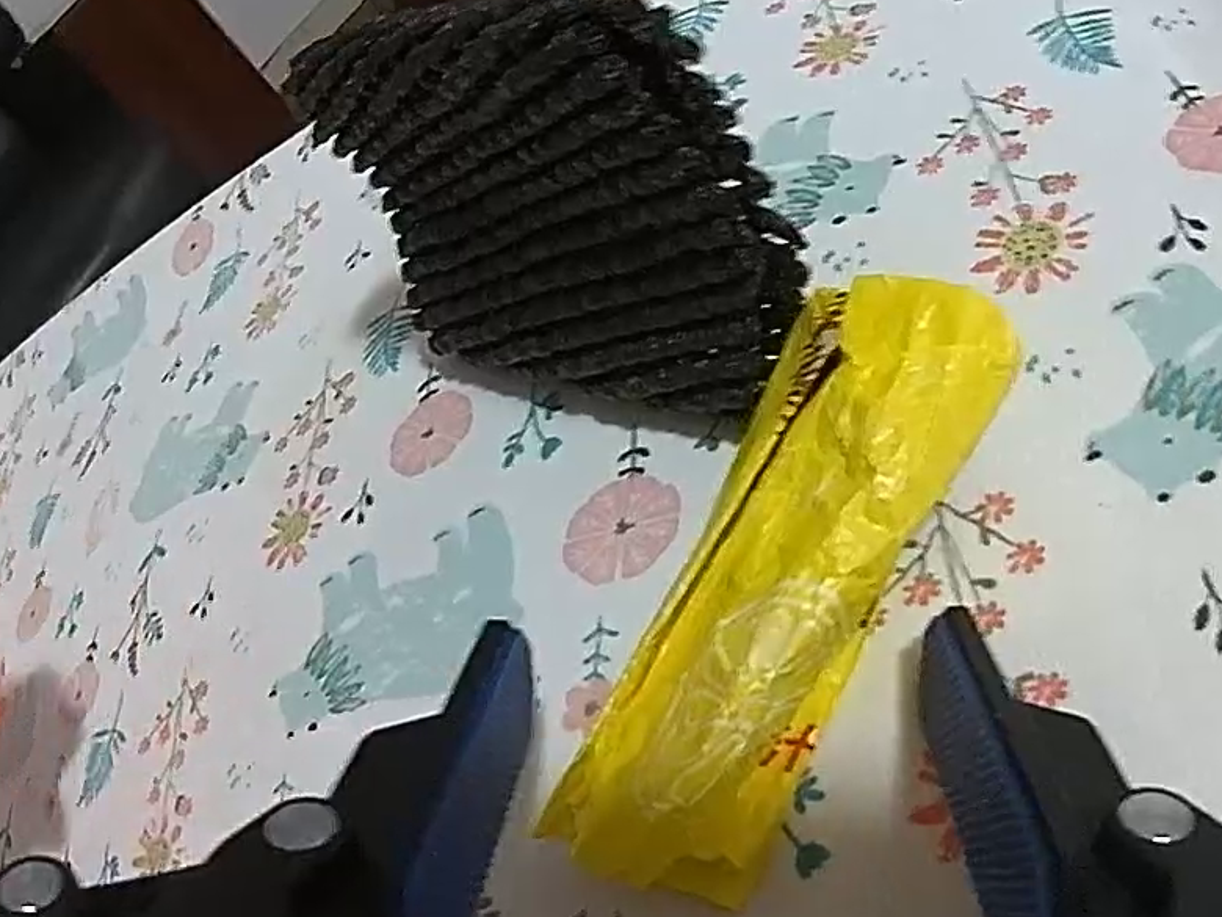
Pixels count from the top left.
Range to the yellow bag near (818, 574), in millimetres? Close to 117 millimetres.
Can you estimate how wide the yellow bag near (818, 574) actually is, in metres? 0.027 metres
